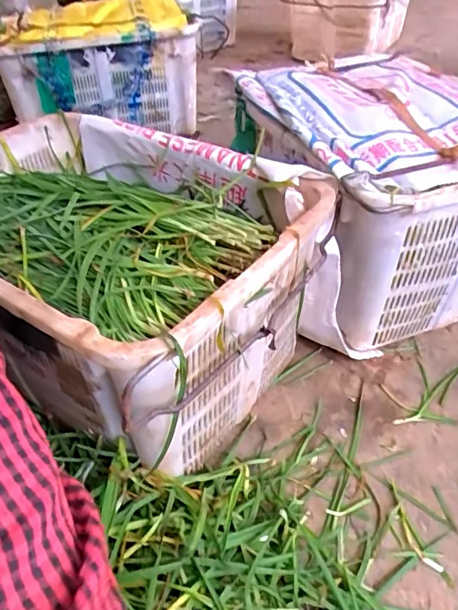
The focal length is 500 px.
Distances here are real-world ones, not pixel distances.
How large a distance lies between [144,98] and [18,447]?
5.030 ft

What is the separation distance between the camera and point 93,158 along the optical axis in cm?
104.3

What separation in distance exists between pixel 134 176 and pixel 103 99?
72.7cm

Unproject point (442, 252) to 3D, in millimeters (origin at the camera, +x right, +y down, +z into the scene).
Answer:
(357, -87, 850)

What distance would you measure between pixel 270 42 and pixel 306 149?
1877 millimetres

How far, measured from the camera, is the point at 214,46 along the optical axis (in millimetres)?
2421

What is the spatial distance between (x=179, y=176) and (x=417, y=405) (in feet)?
1.992

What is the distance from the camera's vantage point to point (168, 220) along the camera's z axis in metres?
0.729

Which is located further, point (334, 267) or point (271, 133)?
point (271, 133)

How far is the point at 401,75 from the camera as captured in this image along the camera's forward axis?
1057mm

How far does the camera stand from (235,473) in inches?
30.50

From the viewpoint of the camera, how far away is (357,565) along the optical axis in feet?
2.223

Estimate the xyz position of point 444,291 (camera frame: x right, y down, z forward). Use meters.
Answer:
(0.395, -0.025, 0.926)

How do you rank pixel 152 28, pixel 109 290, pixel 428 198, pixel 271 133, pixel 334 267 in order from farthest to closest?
pixel 152 28 → pixel 271 133 → pixel 334 267 → pixel 428 198 → pixel 109 290

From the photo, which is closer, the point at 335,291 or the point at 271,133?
the point at 335,291

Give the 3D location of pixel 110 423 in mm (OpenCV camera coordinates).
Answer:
(-165, 165, 685)

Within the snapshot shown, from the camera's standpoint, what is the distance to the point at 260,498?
0.750 meters

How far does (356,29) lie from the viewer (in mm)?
2355

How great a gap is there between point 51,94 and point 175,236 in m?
1.093

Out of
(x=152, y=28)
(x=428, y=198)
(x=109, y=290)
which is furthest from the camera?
(x=152, y=28)

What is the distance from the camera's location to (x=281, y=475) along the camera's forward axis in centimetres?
77.6

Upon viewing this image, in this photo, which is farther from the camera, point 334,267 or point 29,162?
point 29,162

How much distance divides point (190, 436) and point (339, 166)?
0.468 metres
